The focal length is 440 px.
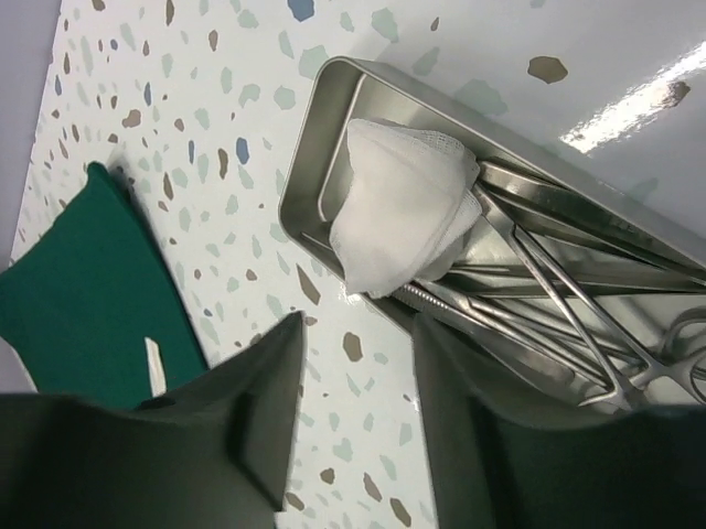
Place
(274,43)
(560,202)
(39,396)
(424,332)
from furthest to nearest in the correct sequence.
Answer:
(274,43) → (560,202) → (424,332) → (39,396)

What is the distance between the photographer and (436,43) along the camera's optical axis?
0.573ft

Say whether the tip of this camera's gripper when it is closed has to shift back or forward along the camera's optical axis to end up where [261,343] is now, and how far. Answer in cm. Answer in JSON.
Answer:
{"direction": "back", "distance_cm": 3.7}

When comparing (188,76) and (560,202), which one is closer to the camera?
(560,202)

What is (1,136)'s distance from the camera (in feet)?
1.40

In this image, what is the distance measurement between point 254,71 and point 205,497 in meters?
0.23

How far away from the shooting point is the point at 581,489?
0.147ft

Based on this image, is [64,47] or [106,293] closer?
[64,47]

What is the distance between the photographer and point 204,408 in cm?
6.9

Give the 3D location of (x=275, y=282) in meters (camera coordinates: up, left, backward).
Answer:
(-0.007, 0.056, -0.280)

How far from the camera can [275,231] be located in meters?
0.27

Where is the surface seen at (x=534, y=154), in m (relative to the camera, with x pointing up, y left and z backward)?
(0.040, -0.060, -0.150)

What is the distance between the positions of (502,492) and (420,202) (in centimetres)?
11.8

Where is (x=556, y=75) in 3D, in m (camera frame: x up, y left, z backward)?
(0.070, -0.069, -0.153)

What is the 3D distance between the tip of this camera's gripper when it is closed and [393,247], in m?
0.05

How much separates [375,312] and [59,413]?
0.20 meters

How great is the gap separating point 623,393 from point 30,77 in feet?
1.65

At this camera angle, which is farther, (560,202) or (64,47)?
(64,47)

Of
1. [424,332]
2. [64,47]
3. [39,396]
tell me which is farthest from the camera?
[64,47]

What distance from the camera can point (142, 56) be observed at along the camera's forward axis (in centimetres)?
29.5

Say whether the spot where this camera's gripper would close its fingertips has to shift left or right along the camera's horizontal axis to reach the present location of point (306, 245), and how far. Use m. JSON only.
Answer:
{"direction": "left", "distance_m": 0.026}

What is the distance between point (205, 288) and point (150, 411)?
279 mm

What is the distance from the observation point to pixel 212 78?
0.852 ft

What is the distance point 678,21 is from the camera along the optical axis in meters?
0.13

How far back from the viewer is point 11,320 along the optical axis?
0.68 m

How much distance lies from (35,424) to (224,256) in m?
0.28

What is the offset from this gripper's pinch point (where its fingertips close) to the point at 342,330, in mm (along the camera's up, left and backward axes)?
(-17, 10, -106)
